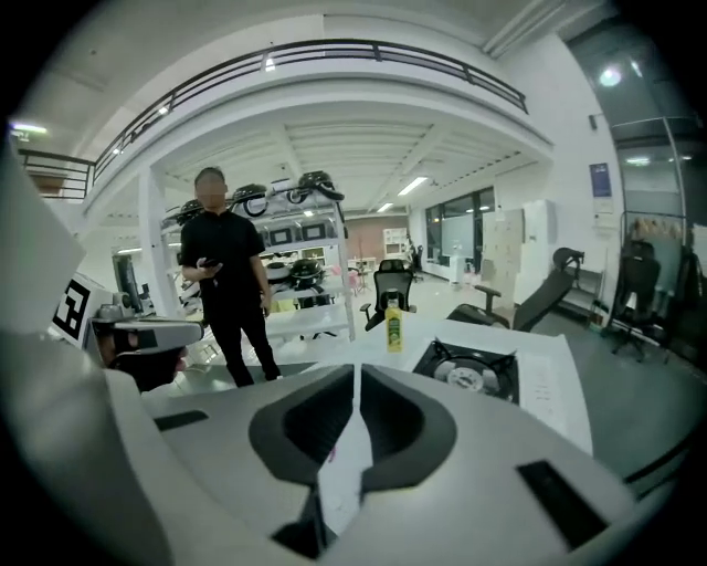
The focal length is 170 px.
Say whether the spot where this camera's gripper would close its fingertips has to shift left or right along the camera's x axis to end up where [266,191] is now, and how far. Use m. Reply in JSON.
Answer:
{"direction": "left", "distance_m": 0.719}

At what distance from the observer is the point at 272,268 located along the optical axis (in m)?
1.504

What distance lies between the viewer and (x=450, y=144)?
197.0cm

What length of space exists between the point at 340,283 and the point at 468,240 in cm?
415.2

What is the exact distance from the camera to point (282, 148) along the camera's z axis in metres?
1.689

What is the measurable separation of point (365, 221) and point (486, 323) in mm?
5303

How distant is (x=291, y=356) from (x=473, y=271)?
15.107 ft

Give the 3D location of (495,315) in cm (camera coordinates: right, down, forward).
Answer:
(115.1, 26.0, 115.4)

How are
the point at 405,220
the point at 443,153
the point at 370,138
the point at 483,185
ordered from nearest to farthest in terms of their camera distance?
the point at 370,138 < the point at 443,153 < the point at 483,185 < the point at 405,220

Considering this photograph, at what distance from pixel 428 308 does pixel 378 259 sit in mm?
3038

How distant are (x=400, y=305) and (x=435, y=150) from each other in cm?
263.3

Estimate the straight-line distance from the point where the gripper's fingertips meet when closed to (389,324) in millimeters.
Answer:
409

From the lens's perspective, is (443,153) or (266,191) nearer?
(266,191)

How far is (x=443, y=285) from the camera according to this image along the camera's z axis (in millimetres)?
4373

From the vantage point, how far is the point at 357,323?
2.907 m

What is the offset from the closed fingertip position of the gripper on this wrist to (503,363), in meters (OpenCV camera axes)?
(0.313, 0.113, 0.159)

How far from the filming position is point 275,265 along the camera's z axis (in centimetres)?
153.6

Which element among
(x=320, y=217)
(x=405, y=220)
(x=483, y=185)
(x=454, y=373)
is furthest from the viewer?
(x=405, y=220)

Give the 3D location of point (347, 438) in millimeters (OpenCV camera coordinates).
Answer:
(-21, 298, 255)

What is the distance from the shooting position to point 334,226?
4.955 ft

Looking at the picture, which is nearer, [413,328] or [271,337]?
[413,328]

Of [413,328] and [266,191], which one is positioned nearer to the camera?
[413,328]

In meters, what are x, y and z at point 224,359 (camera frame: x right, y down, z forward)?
(-1.716, 0.970, 1.703)

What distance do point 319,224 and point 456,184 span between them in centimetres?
425.5

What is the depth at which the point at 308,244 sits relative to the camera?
52.71 inches

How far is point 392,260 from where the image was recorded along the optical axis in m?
2.148

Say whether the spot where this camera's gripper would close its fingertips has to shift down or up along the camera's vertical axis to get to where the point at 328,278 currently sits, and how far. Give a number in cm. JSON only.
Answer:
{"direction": "up", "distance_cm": 12.8}
